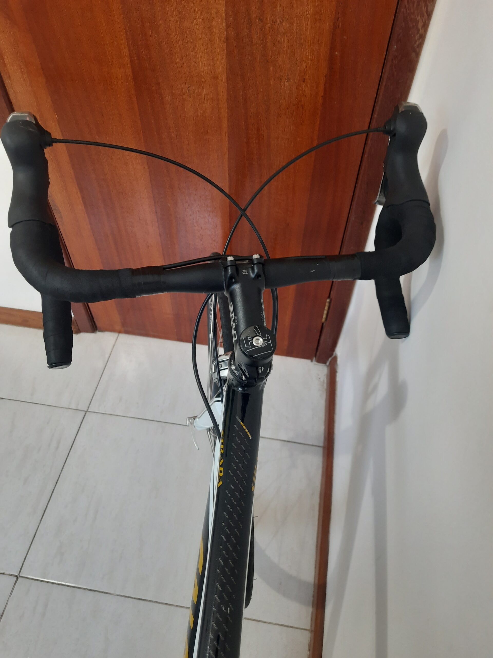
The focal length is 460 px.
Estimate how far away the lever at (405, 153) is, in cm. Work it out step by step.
Endpoints: (399, 104), (402, 203)
Actual size ≈ 12.0 cm
Size in the image = √((402 - 399)² + (203 - 104)²) = 99 px
Depth = focal length × actual size / size in the image = 460 × 12.0 / 99 = 55.8 cm
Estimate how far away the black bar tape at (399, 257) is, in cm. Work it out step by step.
Endpoints: (425, 201), (387, 336)
Actual size ≈ 17.7 cm
Size in the image = √((425 - 387)² + (336 - 201)²) = 140 px
Depth = focal length × actual size / size in the image = 460 × 17.7 / 140 = 58.2 cm
